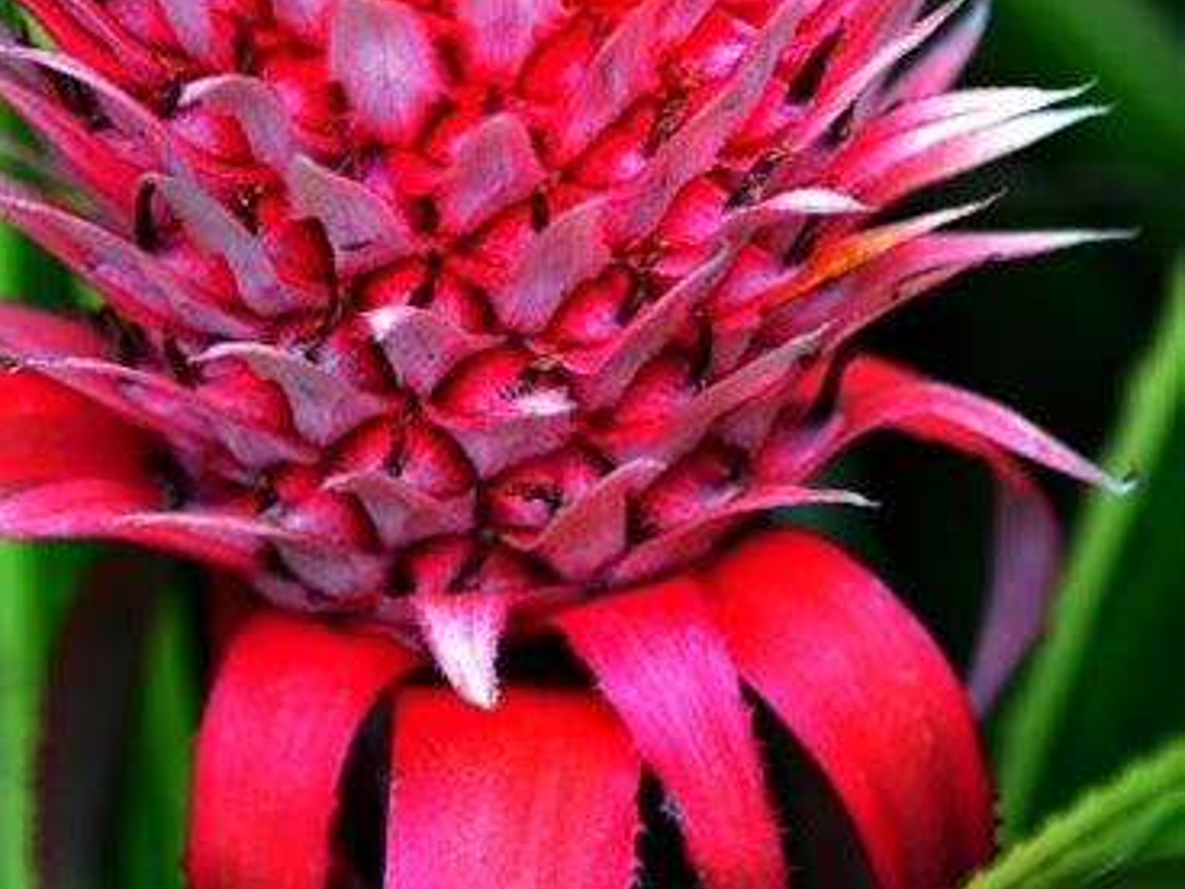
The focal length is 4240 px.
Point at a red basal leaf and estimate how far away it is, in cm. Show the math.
Position in the image: (861, 707)
Edge pixels: (758, 536), (967, 874)
Size in the image = √((967 − 758)² + (874 − 536)²) = 397 px
Real size ≈ 3.2 cm
Distance = focal length × real size / size in the image = 4240 × 3.2 / 397 = 34.2 cm
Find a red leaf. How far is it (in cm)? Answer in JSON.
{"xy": [697, 752], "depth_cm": 33.5}
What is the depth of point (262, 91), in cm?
33.1
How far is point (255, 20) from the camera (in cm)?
33.8
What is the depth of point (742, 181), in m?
0.347
